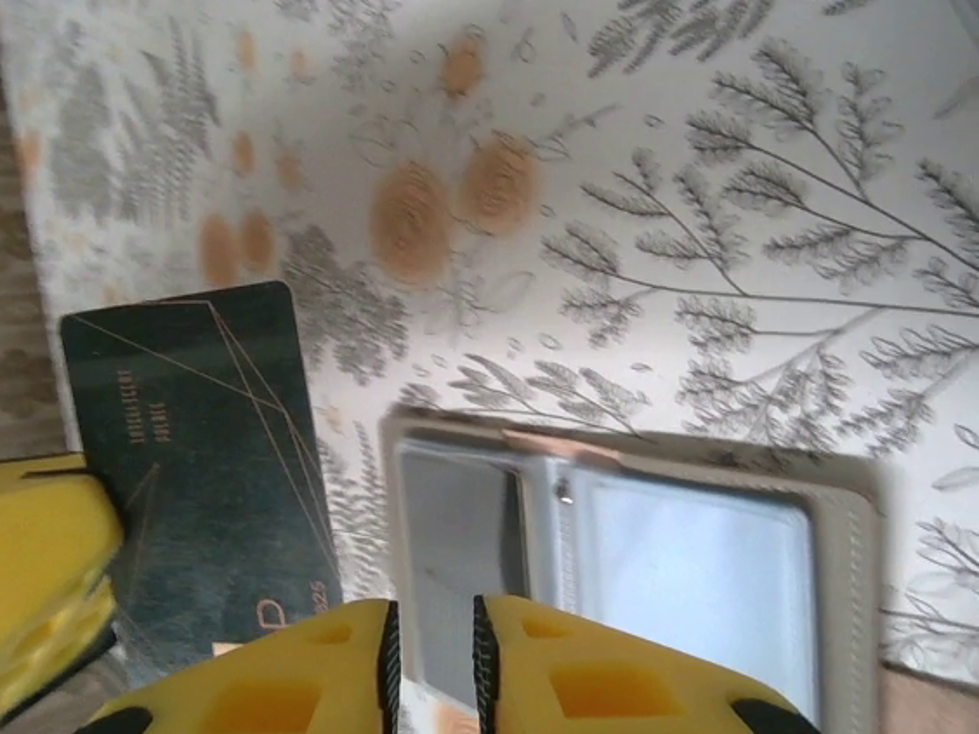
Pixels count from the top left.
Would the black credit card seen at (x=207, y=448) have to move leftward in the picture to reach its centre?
no
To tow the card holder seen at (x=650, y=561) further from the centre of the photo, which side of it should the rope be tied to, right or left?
right
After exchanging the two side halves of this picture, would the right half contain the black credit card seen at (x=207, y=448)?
yes
